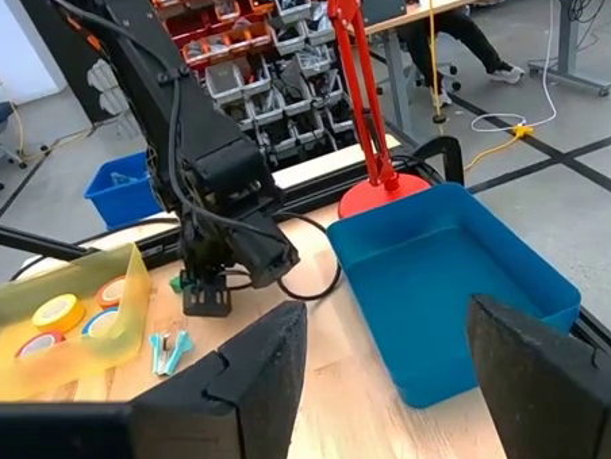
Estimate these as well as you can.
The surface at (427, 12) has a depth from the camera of 7.4 feet.
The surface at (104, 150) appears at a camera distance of 13.9 feet.
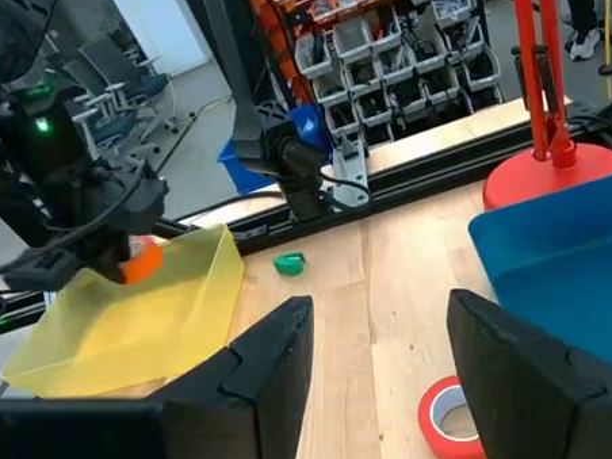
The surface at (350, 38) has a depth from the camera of 7.0 feet.
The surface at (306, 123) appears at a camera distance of 7.7 feet.
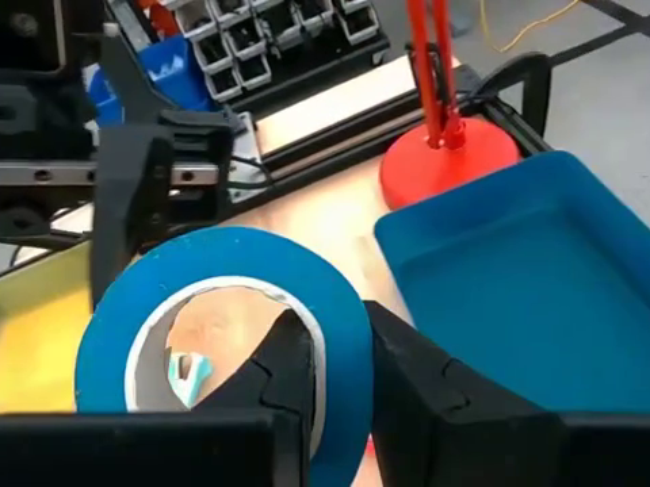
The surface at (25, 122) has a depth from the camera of 0.5 feet.
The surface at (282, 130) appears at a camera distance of 2.1 feet.
